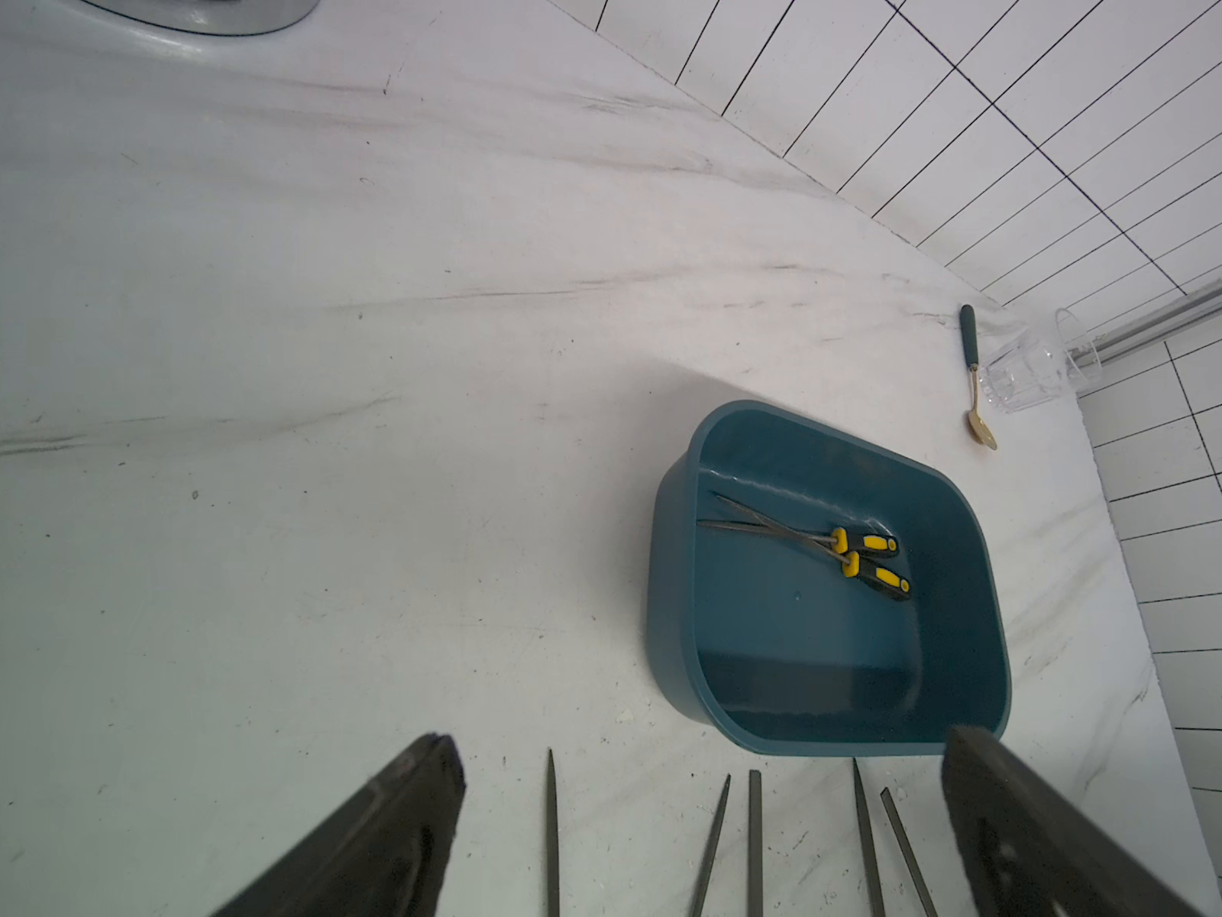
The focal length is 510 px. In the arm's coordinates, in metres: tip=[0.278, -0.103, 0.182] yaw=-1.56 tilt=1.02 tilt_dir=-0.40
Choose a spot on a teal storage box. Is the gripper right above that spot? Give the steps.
Teal storage box: at (816, 666)
Where the gripper would land: (472, 725)
Gap right in the image ≈ 0.205 m
Gap up in the image ≈ 0.030 m
Image right, in the arm's axes = (cos(yaw), sin(yaw)) = (cos(-1.56), sin(-1.56)) = (0.011, -1.000)
Image up, in the arm's axes = (-sin(yaw), cos(yaw)) = (1.000, 0.011)
Move = gap right × image right + gap up × image up = 0.205 × (0.011, -1.000) + 0.030 × (1.000, 0.011) = (0.032, -0.205) m
New position = tip + move = (0.278, -0.103) + (0.032, -0.205) = (0.310, -0.308) m
Length of the move = √(0.032² + (-0.205)²) = 0.207 m
Lined up (within 0.02 m)? 0.207 ≥ 0.02, so no
